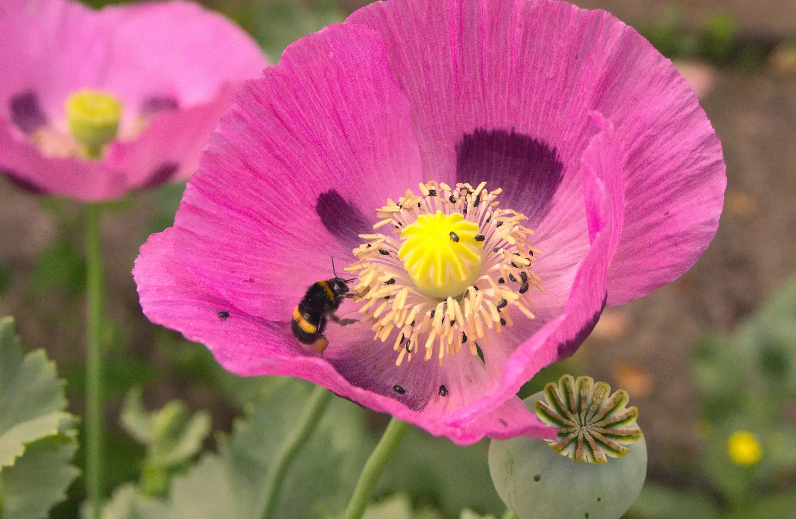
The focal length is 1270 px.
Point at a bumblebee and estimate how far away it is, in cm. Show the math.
Position in the image: (320, 310)
Edges: (302, 342), (338, 277)
Apparent span = √((338 - 302)² + (342 - 277)²) = 74 px
Actual span ≈ 1.5 cm
Distance from the camera = focal length · actual span / apparent span = 1270 · 1.5 / 74 = 25.7 cm
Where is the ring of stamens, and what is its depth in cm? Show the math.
Position in the image: (449, 311)
Edges: (363, 319), (532, 230)
Apparent span = √((532 - 363)² + (319 - 230)²) = 191 px
Actual span ≈ 4.1 cm
Distance from the camera = focal length · actual span / apparent span = 1270 · 4.1 / 191 = 27.3 cm
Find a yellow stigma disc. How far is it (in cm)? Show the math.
Position in the image: (442, 254)
Edges: (427, 214), (457, 295)
Apparent span = √((457 - 427)² + (295 - 214)²) = 86 px
Actual span ≈ 1.9 cm
Distance from the camera = focal length · actual span / apparent span = 1270 · 1.9 / 86 = 28.1 cm
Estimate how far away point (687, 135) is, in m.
0.248
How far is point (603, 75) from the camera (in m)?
0.249
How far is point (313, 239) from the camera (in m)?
0.277
